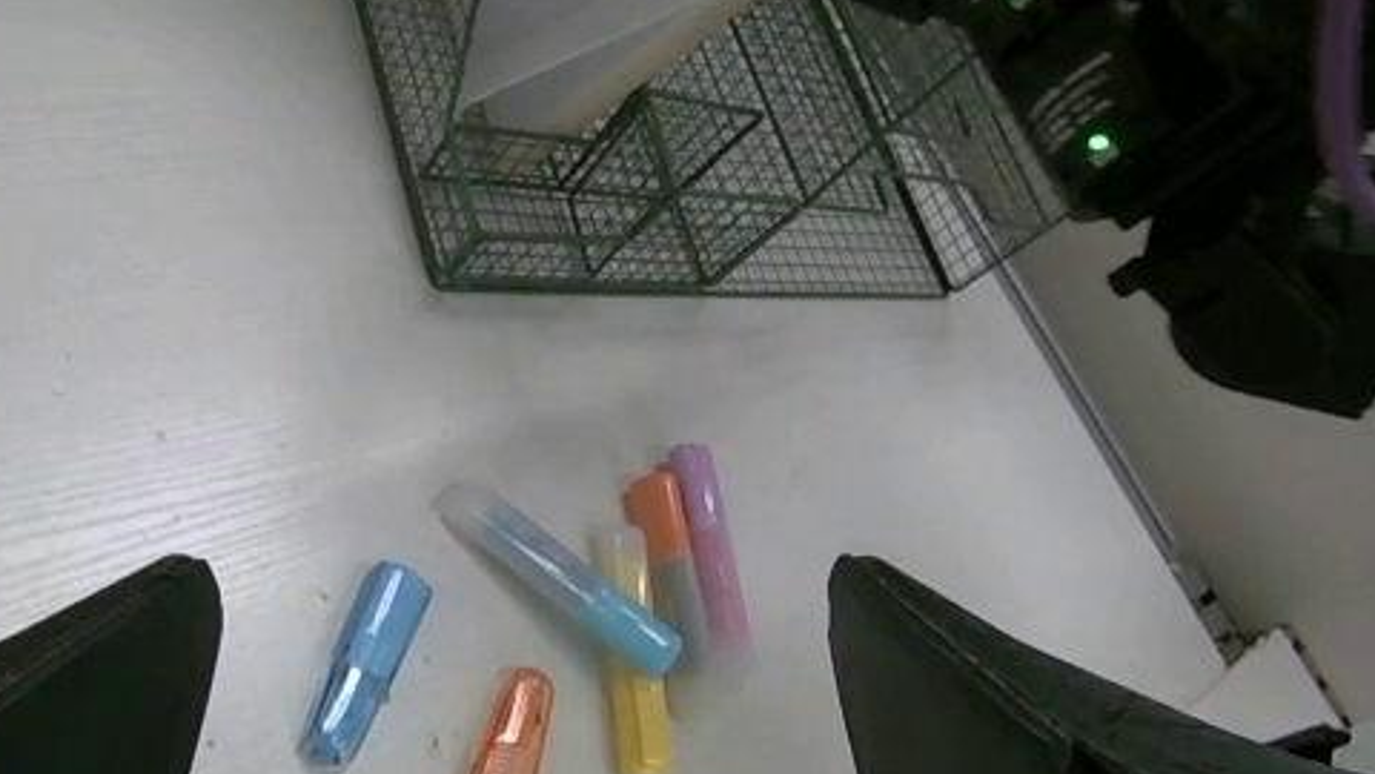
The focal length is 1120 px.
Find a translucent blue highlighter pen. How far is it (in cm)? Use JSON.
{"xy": [476, 511], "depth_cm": 49.0}
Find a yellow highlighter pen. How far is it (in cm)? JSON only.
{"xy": [617, 546], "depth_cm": 52.7}
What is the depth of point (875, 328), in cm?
71.2
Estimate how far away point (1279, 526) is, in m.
0.776
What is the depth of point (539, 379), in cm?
55.3
